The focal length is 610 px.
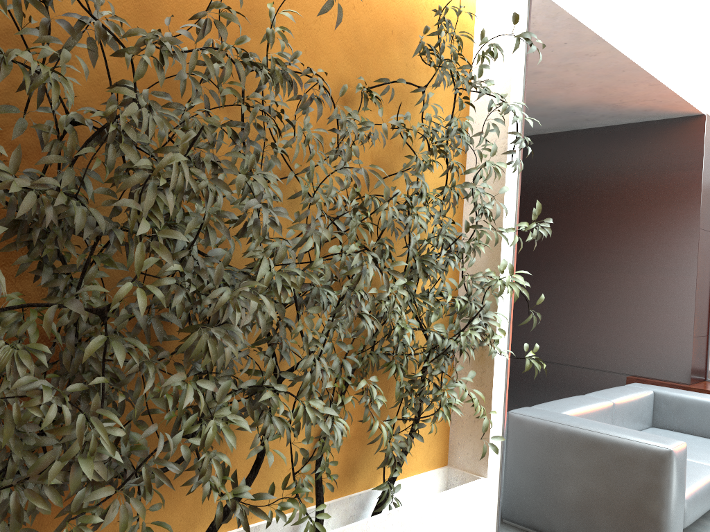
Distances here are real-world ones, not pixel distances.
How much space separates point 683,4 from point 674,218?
1803 millimetres

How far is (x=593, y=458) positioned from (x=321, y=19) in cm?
255

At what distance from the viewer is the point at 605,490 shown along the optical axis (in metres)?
3.16

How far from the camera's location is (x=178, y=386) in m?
1.82

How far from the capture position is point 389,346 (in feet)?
8.59

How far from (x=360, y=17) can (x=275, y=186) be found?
107 cm

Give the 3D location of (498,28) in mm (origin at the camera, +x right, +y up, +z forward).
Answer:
(755, 1252, 3243)

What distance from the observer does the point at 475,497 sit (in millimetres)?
3079

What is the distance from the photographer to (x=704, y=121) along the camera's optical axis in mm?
5431

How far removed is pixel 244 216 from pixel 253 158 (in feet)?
0.77

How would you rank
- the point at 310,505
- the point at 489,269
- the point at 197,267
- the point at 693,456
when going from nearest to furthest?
1. the point at 197,267
2. the point at 310,505
3. the point at 489,269
4. the point at 693,456

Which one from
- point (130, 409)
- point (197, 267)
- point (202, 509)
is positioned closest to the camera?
point (197, 267)

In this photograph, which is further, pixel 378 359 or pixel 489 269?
pixel 489 269

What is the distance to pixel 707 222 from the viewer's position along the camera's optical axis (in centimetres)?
559

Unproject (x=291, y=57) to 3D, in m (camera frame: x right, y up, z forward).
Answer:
(-0.22, 0.73, 2.15)

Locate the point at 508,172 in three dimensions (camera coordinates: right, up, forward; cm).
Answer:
(79, 49, 318)

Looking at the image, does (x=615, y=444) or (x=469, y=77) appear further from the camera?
(x=615, y=444)

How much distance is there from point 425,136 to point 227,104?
3.15 ft

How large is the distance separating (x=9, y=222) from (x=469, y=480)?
2.55 m

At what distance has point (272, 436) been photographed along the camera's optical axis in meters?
2.09

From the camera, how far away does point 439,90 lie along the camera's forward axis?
3149 mm

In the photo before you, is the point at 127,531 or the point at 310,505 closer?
the point at 127,531

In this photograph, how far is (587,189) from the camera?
6.15 m
